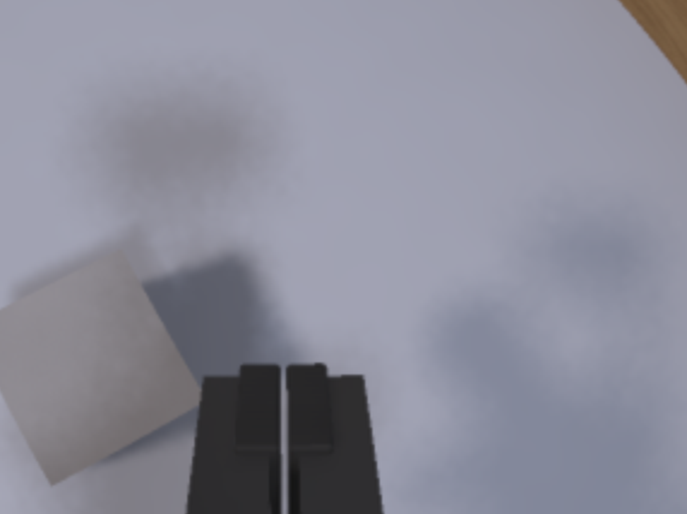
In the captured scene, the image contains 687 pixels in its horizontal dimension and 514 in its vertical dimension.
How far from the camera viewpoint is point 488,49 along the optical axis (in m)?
0.293

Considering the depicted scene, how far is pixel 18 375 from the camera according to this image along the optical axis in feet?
0.431

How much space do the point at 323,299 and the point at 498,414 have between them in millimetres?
86

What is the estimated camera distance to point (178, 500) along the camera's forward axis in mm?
179

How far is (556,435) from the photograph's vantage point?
23.9 centimetres

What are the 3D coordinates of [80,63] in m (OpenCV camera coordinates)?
(-0.101, -0.075, 0.209)

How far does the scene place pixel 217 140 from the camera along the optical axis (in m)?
0.221

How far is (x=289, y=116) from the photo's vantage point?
23.6 cm

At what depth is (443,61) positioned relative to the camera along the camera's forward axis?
27.8 cm

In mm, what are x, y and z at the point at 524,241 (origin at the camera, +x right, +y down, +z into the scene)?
(82, -7, 262)

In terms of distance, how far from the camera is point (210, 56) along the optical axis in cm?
23.1

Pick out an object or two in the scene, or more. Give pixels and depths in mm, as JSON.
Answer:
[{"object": "cube", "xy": [85, 366], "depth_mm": 139}]
